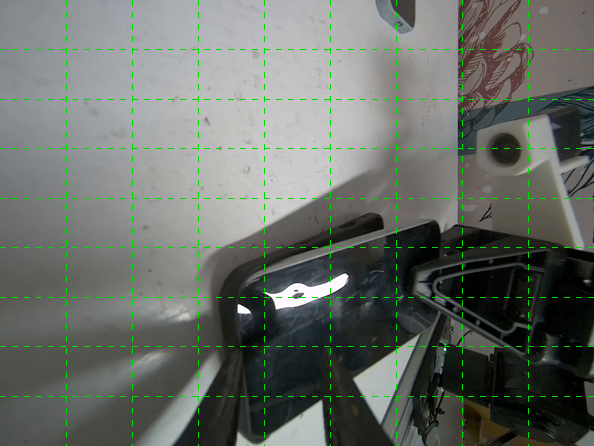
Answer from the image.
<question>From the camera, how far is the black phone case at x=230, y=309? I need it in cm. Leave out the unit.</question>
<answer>9.6</answer>
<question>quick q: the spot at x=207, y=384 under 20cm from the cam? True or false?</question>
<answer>True</answer>
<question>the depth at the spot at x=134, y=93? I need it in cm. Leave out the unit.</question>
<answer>7.1</answer>
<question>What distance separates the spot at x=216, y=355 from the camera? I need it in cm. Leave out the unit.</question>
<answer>10.3</answer>
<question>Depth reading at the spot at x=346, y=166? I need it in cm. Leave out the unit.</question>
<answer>17.1</answer>
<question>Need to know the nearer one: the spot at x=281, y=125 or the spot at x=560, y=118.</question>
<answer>spot at x=281, y=125</answer>
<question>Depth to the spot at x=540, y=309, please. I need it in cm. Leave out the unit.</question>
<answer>15.9</answer>
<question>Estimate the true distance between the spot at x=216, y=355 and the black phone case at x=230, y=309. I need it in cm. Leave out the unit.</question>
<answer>2.2</answer>
